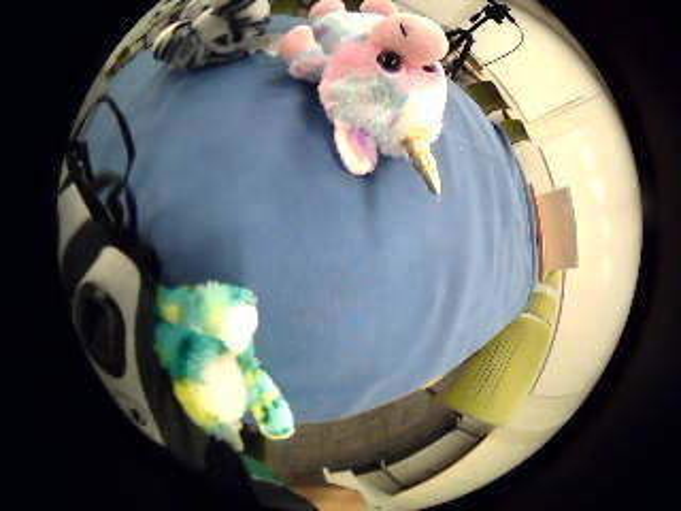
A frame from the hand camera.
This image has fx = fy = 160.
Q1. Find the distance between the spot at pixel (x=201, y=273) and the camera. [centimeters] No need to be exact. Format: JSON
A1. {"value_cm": 5}

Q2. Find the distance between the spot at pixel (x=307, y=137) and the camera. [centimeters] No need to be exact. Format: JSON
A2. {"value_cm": 7}

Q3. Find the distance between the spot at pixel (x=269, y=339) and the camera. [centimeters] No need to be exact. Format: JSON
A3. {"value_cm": 7}

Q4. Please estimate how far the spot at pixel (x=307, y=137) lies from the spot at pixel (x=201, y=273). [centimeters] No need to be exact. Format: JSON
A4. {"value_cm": 8}

